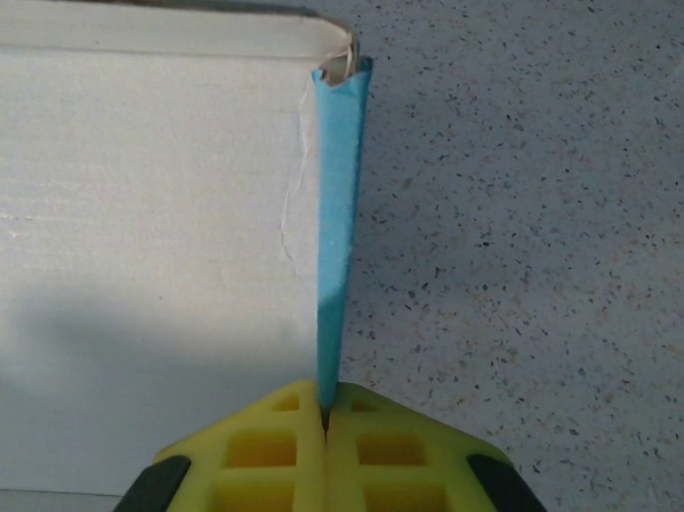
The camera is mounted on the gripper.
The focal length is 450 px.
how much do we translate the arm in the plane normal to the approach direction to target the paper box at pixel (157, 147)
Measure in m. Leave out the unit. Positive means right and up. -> [-0.03, 0.05]
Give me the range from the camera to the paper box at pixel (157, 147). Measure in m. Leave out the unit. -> 0.09
